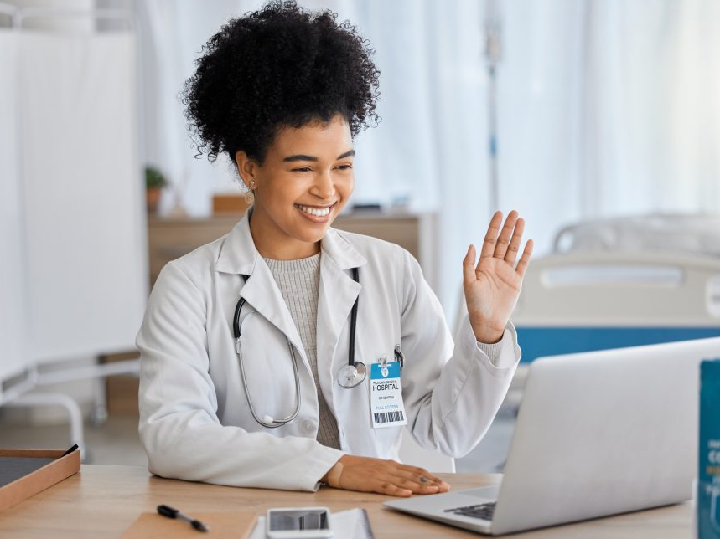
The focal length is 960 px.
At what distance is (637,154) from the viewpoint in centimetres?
512

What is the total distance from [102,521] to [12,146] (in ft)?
10.2

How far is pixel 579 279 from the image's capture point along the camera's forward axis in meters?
4.22

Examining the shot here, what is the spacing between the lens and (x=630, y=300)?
3089 millimetres

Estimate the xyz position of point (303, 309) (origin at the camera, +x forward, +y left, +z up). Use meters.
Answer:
(1.77, 0.11, -0.07)

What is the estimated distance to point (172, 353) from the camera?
159cm

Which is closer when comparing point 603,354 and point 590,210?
point 603,354

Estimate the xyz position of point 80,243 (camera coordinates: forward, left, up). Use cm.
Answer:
(425, 124, 12)

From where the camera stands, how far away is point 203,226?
479cm

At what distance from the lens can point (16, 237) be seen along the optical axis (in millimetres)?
4079

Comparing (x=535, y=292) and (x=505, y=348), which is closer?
(x=505, y=348)

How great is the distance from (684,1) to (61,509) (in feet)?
15.0

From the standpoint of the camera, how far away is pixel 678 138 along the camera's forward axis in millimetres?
5046

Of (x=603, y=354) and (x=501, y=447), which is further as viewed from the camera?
(x=501, y=447)

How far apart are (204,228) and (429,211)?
3.89 ft

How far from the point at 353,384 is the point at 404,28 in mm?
3931

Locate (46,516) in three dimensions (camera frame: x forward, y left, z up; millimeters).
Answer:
(1275, 419, -331)

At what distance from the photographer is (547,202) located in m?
5.24

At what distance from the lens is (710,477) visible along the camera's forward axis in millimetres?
1000

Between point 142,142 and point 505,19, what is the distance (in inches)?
85.2

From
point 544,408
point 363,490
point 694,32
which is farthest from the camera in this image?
point 694,32

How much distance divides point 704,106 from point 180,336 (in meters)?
4.08

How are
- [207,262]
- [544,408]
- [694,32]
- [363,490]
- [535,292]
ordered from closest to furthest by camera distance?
1. [544,408]
2. [363,490]
3. [207,262]
4. [535,292]
5. [694,32]
